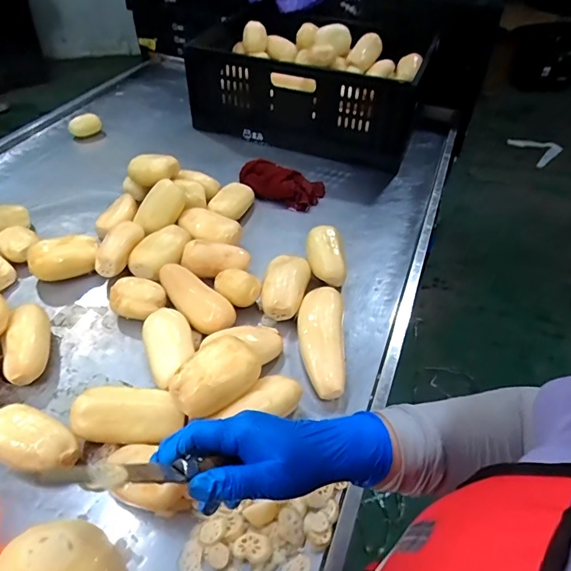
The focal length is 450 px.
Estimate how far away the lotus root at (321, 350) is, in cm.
71.9
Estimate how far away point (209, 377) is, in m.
0.58
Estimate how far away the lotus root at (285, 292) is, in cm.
80.5
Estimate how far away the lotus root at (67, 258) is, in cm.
83.5
